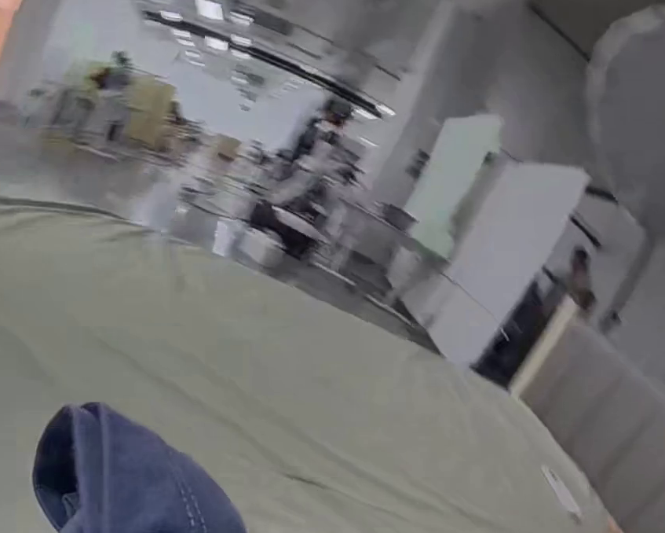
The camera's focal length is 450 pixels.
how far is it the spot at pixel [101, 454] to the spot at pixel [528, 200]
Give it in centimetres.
375.2 cm

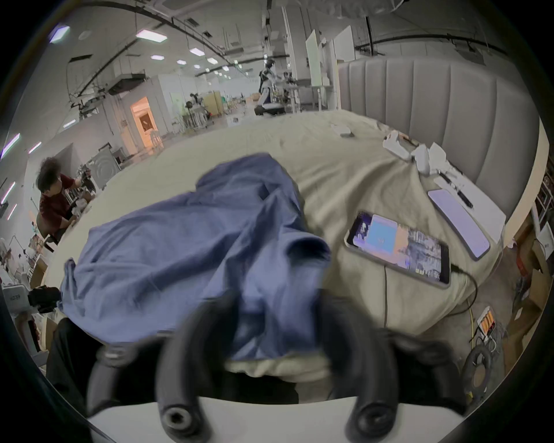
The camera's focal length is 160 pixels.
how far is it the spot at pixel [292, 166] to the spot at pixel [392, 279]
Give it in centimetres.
28.8 cm

